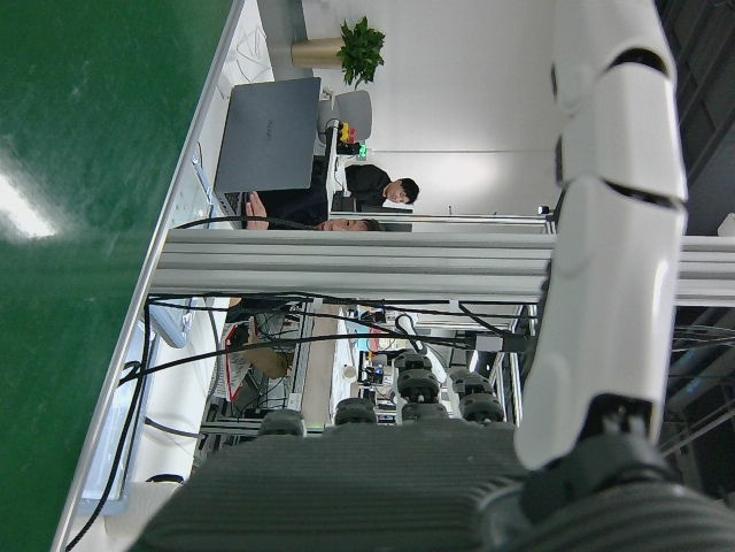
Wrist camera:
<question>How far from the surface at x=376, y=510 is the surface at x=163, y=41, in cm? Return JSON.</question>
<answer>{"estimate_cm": 36.2}</answer>
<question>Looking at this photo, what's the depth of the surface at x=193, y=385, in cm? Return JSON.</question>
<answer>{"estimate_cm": 112.4}</answer>
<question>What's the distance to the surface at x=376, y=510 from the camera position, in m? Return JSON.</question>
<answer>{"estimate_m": 0.115}</answer>
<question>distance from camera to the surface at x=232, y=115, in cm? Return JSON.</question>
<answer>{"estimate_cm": 127.9}</answer>
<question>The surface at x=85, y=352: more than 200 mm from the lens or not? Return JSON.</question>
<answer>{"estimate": true}</answer>
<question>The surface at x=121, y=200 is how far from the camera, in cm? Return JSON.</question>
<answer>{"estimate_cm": 31.8}</answer>
